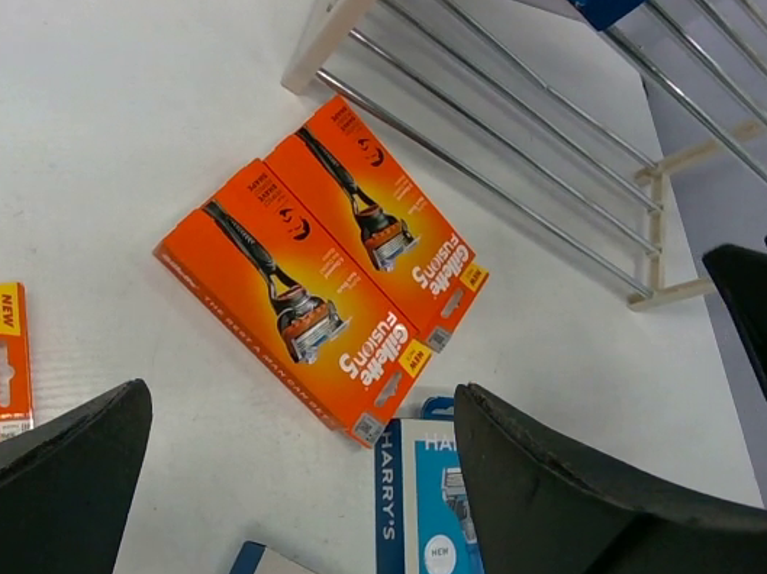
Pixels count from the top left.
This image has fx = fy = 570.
How far ahead of the fingertips is the orange box seen at [334, 164], measured along the gripper's pointing direction? 28.6 cm
How far to the side of the end effector does the orange box seen at [334, 164] lie? right: 0.9 cm
